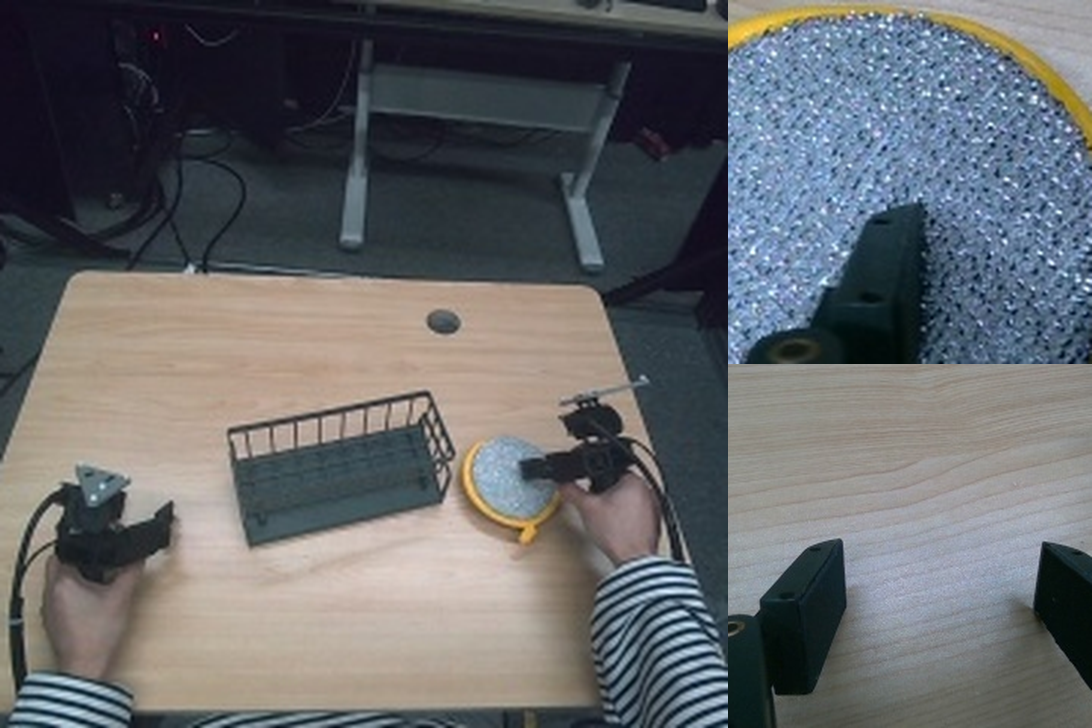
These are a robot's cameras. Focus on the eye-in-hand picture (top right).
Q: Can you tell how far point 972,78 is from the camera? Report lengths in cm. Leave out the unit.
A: 10.2
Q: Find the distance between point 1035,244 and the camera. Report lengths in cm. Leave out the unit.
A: 9.1
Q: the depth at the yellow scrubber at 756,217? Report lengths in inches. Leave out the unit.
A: 4.1
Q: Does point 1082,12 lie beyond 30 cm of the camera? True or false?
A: False.
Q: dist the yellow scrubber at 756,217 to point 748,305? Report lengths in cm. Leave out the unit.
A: 1.5
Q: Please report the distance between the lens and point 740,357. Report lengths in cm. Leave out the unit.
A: 9.6
